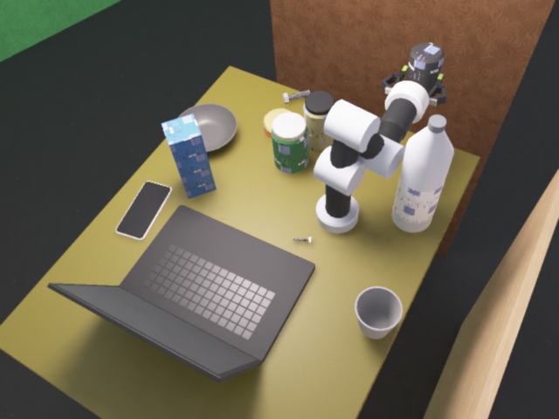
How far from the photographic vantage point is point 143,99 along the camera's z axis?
274.8 cm

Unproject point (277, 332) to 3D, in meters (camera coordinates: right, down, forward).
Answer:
(-0.004, 0.244, 1.046)

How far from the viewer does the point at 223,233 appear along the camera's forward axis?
118.0 cm

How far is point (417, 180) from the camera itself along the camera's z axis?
1013 millimetres

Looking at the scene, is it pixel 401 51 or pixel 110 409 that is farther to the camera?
pixel 401 51

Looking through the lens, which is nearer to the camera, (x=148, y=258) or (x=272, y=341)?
(x=272, y=341)

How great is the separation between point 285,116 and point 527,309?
53.60 inches

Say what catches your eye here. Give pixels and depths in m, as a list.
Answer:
- jar (316, 119): 1.203 m
- laptop (203, 294): 1.100 m
- bottle (422, 176): 0.998 m

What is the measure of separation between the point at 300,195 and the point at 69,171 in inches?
65.08

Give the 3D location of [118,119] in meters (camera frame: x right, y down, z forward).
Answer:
(-0.819, -0.459, 2.679)

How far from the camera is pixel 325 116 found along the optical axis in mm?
1201

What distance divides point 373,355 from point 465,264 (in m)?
1.238

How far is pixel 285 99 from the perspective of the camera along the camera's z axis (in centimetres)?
138.7

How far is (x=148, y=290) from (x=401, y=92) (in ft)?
2.213

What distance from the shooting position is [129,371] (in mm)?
1033

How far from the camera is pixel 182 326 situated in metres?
1.011

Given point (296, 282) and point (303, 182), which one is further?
point (303, 182)

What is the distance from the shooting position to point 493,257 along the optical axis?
6.976ft
